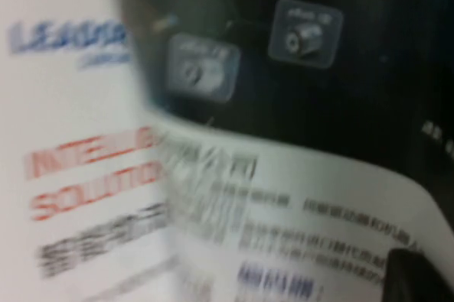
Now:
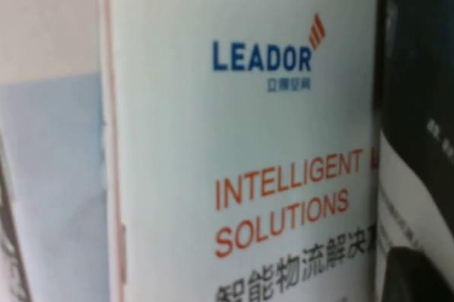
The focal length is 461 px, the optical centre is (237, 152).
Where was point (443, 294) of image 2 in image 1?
on the gripper
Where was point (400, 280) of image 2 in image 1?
on the gripper
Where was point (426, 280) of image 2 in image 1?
on the gripper
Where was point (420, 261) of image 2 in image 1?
on the gripper
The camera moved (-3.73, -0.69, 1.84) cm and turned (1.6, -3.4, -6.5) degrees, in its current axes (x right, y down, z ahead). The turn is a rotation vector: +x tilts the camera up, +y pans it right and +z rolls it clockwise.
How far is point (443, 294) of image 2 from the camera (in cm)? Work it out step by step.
Same point in image 1: it moves with the camera, so can't triangulate
Estimated depth ~ 8.9 cm
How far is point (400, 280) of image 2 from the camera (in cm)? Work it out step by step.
Same point in image 1: it moves with the camera, so can't triangulate
Estimated depth ~ 9.9 cm
